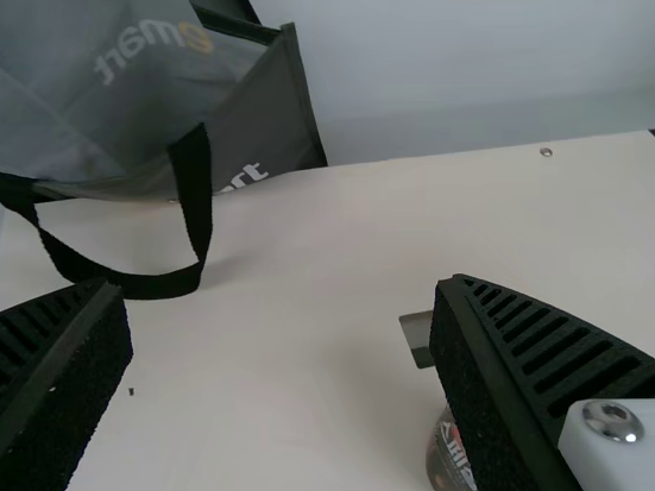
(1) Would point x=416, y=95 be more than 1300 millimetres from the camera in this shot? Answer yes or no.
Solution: no
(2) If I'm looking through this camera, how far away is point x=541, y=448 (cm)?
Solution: 7 centimetres
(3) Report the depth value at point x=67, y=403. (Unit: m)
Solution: 0.08 metres
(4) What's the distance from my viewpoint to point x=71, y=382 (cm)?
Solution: 9 centimetres
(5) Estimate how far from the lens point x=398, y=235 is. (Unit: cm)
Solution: 48 centimetres
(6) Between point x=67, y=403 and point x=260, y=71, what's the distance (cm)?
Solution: 25 centimetres
